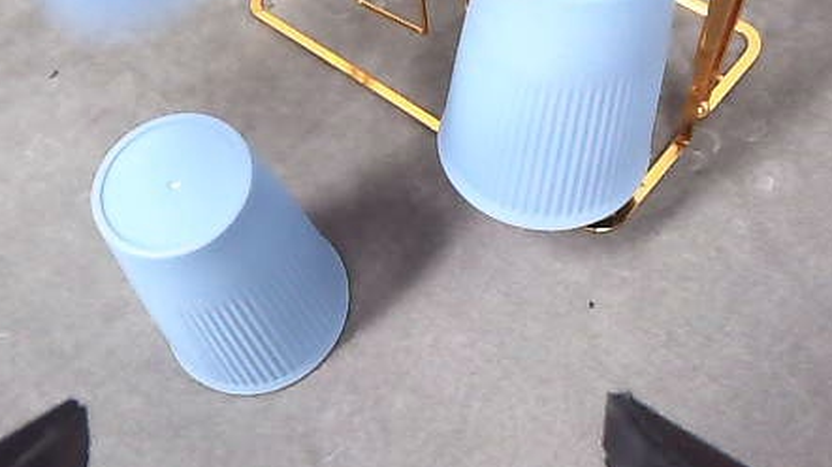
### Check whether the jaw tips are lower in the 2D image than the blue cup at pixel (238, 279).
Yes.

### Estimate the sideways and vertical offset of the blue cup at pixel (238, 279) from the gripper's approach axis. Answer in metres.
Left by 0.038 metres; down by 0.052 metres.

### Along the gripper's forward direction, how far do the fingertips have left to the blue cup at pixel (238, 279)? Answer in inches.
Approx. 6.3 inches.

